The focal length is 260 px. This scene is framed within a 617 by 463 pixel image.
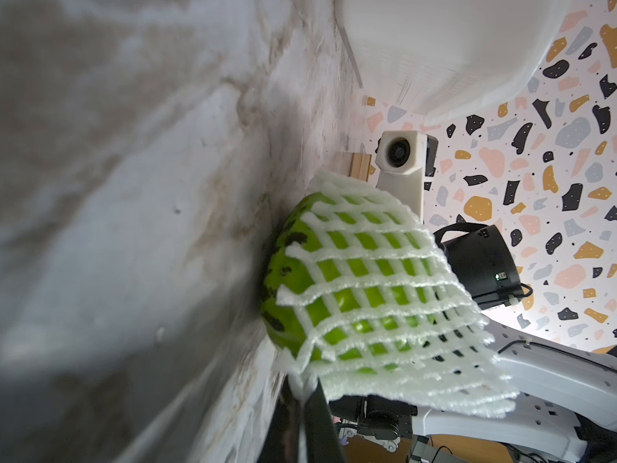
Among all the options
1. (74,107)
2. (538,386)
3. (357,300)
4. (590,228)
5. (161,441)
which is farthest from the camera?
(590,228)

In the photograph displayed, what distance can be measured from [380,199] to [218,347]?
7.6 centimetres

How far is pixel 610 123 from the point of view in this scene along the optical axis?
0.540 m

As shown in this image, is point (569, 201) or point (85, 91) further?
point (569, 201)

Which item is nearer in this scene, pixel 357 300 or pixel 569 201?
pixel 357 300

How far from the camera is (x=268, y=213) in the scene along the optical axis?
10.5 cm

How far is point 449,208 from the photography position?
63.1 centimetres

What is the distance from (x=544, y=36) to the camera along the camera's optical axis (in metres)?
0.118

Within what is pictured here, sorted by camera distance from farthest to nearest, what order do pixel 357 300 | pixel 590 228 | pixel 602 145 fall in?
pixel 590 228 → pixel 602 145 → pixel 357 300

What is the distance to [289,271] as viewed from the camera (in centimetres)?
8.6

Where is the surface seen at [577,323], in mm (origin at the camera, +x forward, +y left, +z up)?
(629, -654, -209)

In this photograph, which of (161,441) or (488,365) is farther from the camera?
(488,365)

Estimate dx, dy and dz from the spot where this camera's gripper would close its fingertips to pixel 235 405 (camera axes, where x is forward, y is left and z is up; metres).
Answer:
(0.008, 0.028, -0.012)

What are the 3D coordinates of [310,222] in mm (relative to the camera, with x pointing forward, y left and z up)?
(93, 0, 3)

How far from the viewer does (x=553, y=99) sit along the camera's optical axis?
54.9 cm

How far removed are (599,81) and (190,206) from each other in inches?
31.83

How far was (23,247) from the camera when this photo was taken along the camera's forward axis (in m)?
0.031

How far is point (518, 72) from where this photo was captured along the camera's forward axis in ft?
0.430

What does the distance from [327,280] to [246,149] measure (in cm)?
4.5

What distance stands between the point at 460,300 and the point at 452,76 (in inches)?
5.35

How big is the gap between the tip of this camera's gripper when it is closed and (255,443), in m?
0.071

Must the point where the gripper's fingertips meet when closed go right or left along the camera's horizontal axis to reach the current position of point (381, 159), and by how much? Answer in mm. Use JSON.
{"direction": "right", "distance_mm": 62}

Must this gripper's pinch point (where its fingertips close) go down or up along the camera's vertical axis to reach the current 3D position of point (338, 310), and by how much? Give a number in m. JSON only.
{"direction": "up", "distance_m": 0.031}

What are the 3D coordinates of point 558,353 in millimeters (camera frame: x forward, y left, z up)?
(294, -285, -130)

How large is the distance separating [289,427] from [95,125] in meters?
0.074

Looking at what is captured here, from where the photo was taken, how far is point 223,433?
0.309ft

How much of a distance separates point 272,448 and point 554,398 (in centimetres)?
36.8
